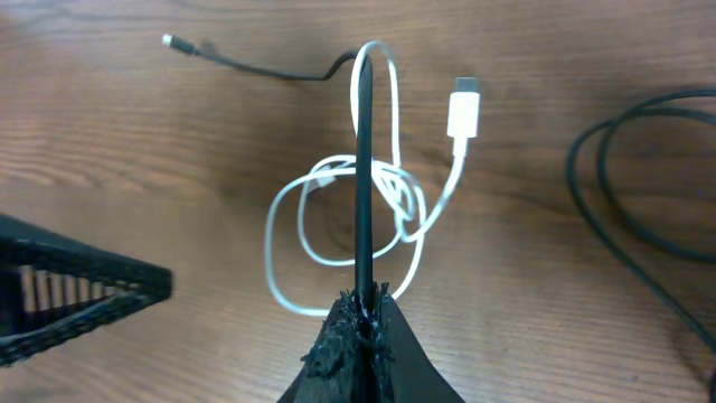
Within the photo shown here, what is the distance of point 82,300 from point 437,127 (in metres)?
0.243

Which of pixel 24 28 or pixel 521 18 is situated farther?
pixel 24 28

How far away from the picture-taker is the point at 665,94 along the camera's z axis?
238 mm

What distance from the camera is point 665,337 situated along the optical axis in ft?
0.659

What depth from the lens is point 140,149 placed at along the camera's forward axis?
0.370 metres

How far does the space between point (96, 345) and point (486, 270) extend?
333mm

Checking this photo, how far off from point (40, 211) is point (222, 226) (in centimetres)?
23.8

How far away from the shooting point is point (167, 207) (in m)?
0.336

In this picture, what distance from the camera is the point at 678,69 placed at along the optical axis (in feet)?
0.786

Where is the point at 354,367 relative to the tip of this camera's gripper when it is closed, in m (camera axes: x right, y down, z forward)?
(0.000, -0.004, -0.029)

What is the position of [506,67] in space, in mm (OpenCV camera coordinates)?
(116, -101, 277)

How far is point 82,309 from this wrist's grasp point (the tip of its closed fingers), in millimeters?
142

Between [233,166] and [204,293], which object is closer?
[204,293]

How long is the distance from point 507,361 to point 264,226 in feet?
0.656

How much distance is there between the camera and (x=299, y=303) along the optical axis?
0.887 ft

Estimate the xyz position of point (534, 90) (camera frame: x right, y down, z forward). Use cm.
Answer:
(13.2, -8.0, 26.5)

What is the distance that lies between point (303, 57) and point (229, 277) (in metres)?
0.208

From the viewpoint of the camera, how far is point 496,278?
236 mm

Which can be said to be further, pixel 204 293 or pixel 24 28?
pixel 24 28

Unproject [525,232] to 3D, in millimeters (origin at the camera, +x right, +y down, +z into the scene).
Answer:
(112, 21, 239)

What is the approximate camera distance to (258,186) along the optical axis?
312 mm

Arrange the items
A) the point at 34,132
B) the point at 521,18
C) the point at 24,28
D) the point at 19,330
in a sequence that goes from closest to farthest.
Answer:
the point at 19,330 < the point at 521,18 < the point at 34,132 < the point at 24,28

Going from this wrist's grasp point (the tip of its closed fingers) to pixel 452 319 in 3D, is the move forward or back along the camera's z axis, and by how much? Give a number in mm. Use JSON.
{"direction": "forward", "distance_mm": 141}

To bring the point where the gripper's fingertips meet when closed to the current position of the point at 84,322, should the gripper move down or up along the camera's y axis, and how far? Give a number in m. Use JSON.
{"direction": "down", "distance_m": 0.021}

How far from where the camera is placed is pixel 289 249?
0.939 ft

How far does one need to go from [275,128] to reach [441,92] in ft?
0.478

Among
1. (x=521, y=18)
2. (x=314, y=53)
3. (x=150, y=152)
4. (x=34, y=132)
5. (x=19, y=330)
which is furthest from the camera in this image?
(x=34, y=132)
